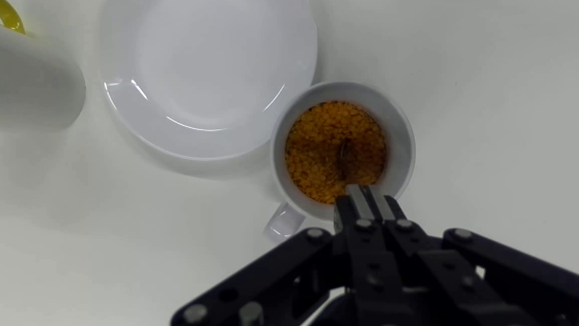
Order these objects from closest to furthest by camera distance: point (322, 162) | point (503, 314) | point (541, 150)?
point (503, 314) → point (322, 162) → point (541, 150)

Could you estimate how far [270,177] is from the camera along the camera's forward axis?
309 millimetres

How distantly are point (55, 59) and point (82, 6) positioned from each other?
0.200ft

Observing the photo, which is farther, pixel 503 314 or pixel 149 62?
pixel 149 62

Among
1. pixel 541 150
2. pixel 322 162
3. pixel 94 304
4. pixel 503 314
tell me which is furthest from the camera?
pixel 94 304

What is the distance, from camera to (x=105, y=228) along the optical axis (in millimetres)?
318

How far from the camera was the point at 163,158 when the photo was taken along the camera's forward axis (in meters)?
0.314

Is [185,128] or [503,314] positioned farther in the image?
[185,128]

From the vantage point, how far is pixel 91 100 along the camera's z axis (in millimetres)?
316

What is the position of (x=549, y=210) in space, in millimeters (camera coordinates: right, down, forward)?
(227, 41, 295)

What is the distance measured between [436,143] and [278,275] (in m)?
0.247

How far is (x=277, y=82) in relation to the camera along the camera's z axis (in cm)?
30.2

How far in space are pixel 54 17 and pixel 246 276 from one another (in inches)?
13.31

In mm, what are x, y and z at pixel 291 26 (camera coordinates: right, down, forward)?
(2, -117, 297)

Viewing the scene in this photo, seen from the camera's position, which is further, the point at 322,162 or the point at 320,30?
the point at 320,30

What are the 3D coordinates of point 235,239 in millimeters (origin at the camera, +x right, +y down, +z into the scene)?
(-48, 69, 312)

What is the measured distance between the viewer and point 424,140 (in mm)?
300

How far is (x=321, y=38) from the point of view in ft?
0.995

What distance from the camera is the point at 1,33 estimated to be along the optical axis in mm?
242

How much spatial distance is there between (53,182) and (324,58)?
0.271 meters

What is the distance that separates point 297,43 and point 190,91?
0.339 feet

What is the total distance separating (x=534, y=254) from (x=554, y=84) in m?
0.148

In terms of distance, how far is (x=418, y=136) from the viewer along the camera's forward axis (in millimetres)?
300
